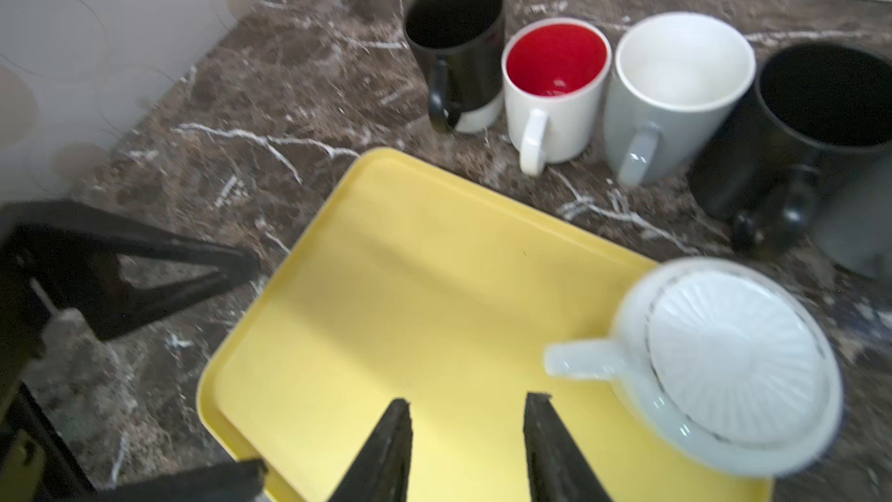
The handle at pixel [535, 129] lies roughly 20.6 centimetres from the fingertips.
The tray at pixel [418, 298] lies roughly 19.1 centimetres from the fingertips.
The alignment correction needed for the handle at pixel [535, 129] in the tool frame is 5.5 centimetres right and 3.5 centimetres up.
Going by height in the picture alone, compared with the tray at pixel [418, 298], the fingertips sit lower.
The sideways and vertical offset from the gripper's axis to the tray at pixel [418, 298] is 4.0 centimetres left and 9.1 centimetres down.
